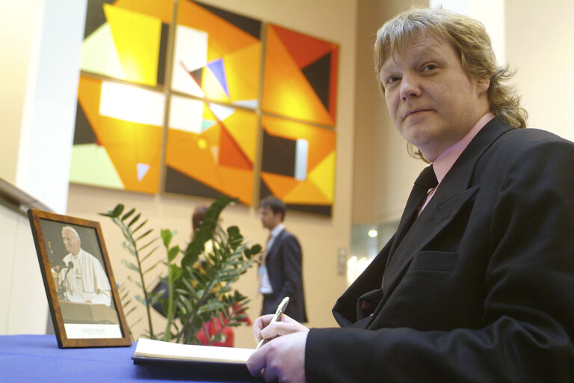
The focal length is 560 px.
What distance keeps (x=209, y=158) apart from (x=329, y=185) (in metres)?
1.71

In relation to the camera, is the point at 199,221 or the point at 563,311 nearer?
the point at 563,311

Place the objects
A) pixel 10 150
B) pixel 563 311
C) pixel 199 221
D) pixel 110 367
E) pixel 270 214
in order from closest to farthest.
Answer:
pixel 563 311 < pixel 110 367 < pixel 10 150 < pixel 199 221 < pixel 270 214

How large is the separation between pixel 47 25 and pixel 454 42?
311 cm

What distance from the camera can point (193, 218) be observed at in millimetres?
4008

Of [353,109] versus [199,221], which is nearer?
[199,221]

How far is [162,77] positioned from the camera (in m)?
6.38

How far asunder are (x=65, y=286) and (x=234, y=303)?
1.29 meters

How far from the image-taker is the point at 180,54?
6547 millimetres

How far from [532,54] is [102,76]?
446 centimetres

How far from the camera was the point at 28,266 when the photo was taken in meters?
2.57

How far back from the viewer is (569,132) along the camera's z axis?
2.84m

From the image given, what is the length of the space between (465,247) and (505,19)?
2.38 meters

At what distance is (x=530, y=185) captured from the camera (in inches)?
37.6

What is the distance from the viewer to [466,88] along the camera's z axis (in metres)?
1.38

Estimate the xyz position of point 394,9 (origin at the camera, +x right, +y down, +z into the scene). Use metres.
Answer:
(1.47, -2.48, 7.67)

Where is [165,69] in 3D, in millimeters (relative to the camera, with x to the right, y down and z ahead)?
(-1389, -1389, 6430)

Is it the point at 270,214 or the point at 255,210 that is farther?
the point at 255,210

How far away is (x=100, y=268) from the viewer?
1.73m

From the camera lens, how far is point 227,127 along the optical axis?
6.72 meters

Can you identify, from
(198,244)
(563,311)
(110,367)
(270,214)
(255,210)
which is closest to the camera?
(563,311)

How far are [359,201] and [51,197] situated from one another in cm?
503

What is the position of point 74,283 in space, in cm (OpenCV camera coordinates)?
(-60, 26, 160)
